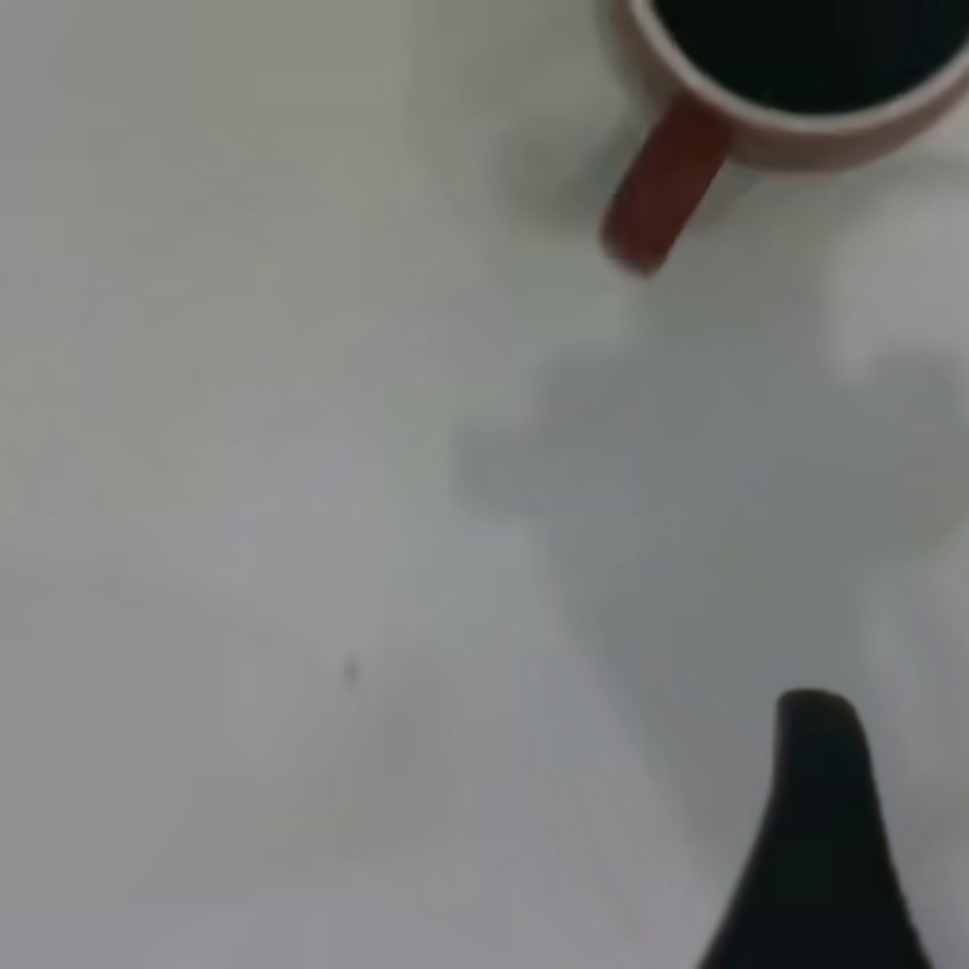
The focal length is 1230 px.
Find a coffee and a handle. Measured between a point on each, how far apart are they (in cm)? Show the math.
Coffee: pixel (792, 55), depth ≈ 31.6 cm
Handle: pixel (667, 182), depth ≈ 26.2 cm
Gap across the image ≈ 5.6 cm
Depth gap = 31.6 - 26.2 = 5.4 cm
Total distance = √(gap across the image² + depth gap²) = √(5.6² + 5.4²) = 7.8 cm
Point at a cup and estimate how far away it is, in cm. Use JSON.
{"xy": [711, 126], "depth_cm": 25.5}
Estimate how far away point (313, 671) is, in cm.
38.0
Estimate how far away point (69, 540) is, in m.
0.379
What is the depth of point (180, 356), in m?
0.364
